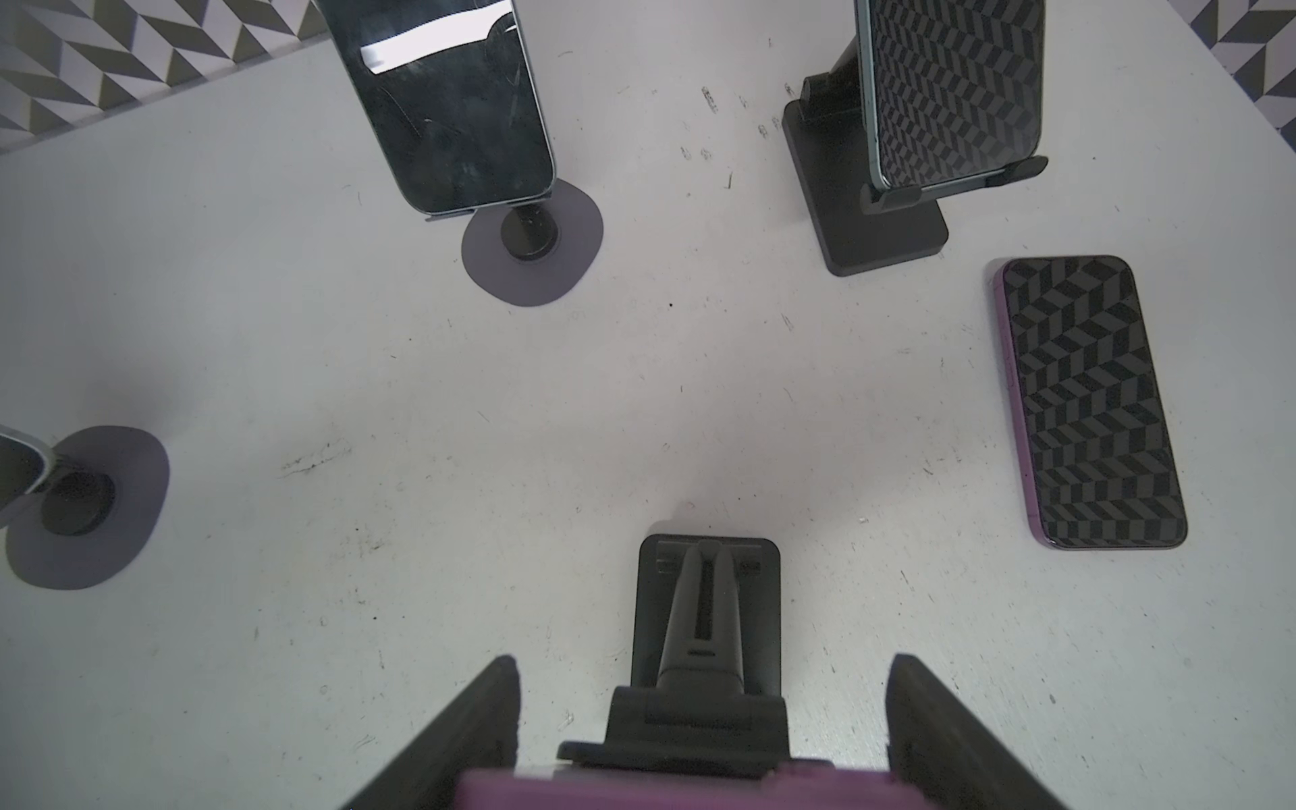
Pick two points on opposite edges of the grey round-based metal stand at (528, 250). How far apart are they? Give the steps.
Real span ≈ 9.0 cm
Opposite edges: (468, 274), (602, 222)
Apparent span = √((602 - 468)² + (274 - 222)²) = 144 px
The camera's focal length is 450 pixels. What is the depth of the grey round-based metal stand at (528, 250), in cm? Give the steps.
Distance = focal length × real span / apparent span = 450 × 9.0 / 144 = 28.1 cm
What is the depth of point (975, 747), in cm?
6.8
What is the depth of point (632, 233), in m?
0.282
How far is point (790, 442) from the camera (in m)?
0.244
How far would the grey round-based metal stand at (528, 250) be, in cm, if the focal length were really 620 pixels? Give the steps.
Distance = focal length × real span / apparent span = 620 × 9.0 / 144 = 38.8 cm
